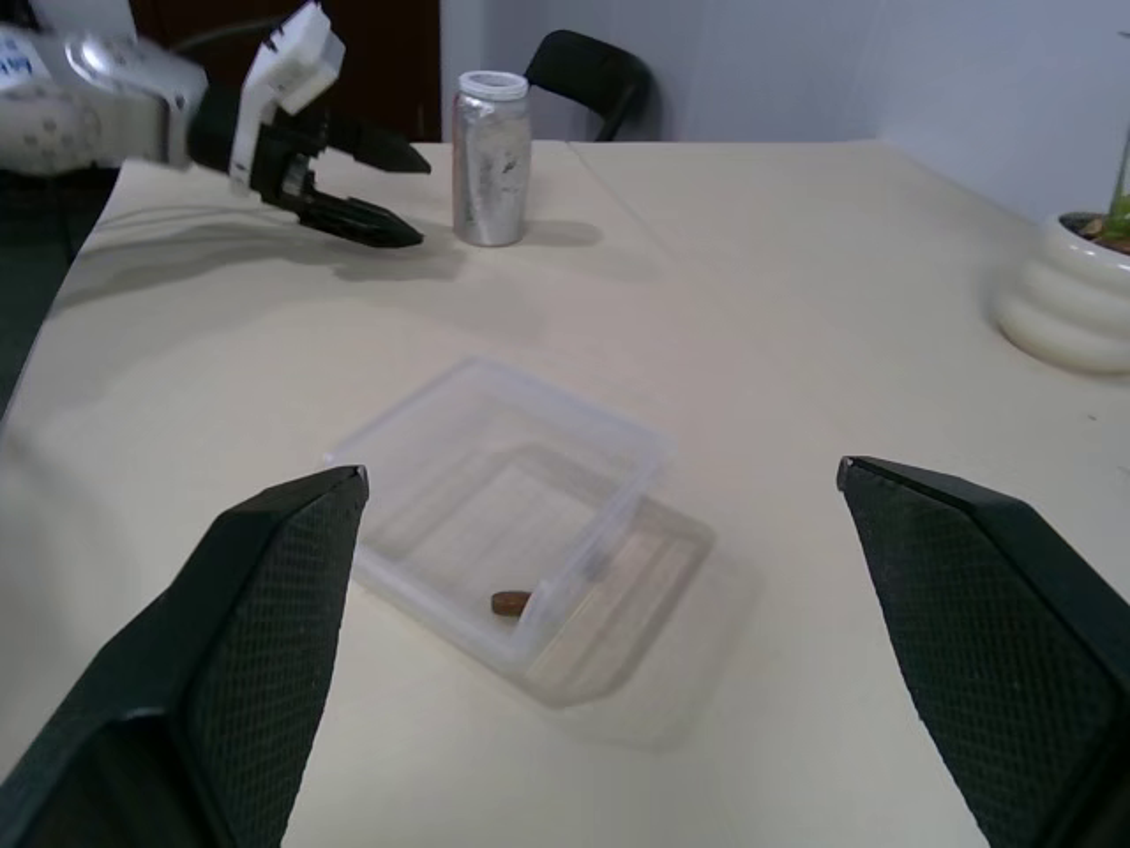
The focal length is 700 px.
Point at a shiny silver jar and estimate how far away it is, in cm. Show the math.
Position in the image: (491, 101)
Opposite edges: (491, 73), (491, 244)
Size in the image = 244 − 73 = 171 px
Real size ≈ 11.7 cm
Depth = focal length × real size / size in the image = 700 × 11.7 / 171 = 47.9 cm
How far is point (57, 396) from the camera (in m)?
0.351
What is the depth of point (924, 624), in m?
0.082
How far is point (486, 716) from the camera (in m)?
0.240
